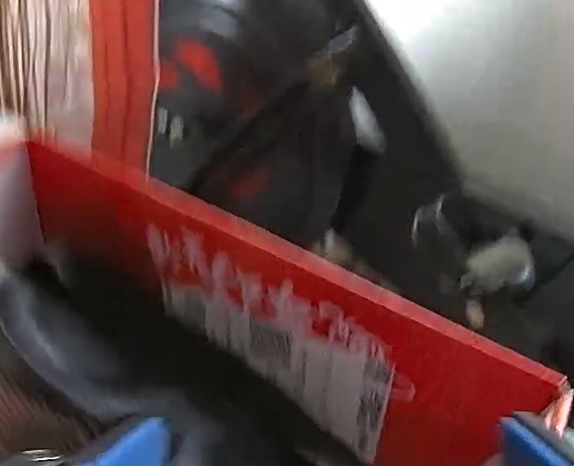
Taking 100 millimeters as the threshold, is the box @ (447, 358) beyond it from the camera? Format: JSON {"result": true}
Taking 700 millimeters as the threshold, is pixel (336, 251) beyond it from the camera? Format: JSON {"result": true}
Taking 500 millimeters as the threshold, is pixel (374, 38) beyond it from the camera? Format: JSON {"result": true}
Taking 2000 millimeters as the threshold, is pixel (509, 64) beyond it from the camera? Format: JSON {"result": false}
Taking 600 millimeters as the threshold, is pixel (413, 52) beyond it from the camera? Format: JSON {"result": true}
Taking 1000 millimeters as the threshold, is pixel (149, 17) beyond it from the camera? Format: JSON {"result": false}
